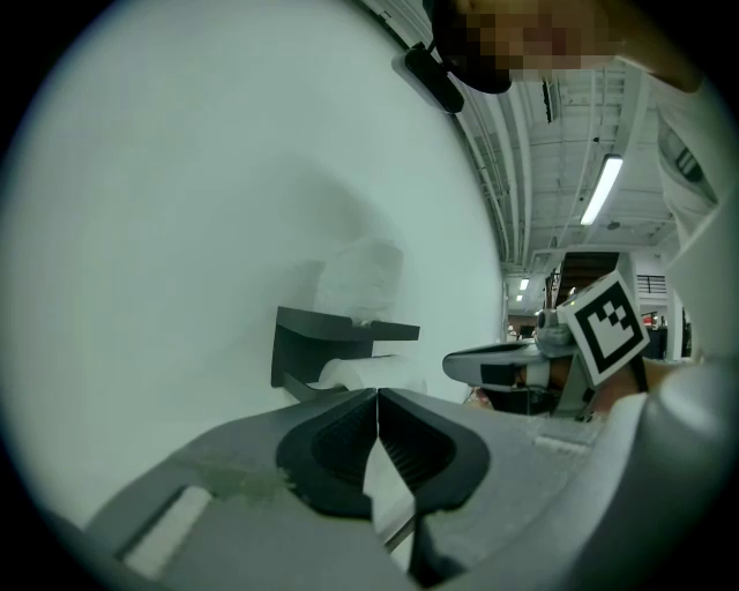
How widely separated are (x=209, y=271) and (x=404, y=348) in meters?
0.36

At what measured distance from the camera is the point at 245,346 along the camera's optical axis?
0.524ft

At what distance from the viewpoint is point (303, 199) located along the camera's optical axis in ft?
0.63

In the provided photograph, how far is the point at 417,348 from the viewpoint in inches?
16.36

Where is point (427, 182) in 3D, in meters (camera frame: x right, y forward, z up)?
(0.160, 0.427, 0.324)

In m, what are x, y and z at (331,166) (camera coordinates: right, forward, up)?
(-0.057, 0.215, 0.190)

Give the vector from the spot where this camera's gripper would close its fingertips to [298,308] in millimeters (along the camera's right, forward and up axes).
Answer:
(-96, 91, 40)

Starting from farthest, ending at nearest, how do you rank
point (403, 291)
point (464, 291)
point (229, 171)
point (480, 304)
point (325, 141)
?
point (480, 304)
point (464, 291)
point (403, 291)
point (325, 141)
point (229, 171)

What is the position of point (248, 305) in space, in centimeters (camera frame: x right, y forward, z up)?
(-12.8, 16.1, -0.8)

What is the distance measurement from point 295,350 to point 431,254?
0.40 m

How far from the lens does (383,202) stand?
300 millimetres

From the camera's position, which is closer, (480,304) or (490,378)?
(490,378)

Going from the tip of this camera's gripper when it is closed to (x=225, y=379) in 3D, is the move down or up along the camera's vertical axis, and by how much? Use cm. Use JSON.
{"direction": "down", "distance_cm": 3.3}

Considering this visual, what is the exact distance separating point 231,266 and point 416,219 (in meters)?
0.38

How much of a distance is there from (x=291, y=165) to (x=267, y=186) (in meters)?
0.04

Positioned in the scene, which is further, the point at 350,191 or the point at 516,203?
the point at 516,203

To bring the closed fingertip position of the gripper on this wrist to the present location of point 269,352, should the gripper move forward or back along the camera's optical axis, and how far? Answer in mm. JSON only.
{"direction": "forward", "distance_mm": 71}

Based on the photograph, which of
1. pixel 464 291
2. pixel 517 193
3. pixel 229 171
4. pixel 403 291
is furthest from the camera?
pixel 517 193

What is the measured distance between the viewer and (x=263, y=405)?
172 mm

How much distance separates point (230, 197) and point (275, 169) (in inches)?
2.53

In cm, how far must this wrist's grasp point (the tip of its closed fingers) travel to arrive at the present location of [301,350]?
13.1

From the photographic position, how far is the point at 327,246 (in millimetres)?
225

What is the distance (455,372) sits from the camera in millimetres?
173

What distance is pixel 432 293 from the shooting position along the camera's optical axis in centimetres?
46.4

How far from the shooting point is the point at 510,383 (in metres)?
0.13

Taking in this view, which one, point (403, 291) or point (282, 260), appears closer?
point (282, 260)

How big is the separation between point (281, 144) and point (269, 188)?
0.07 metres
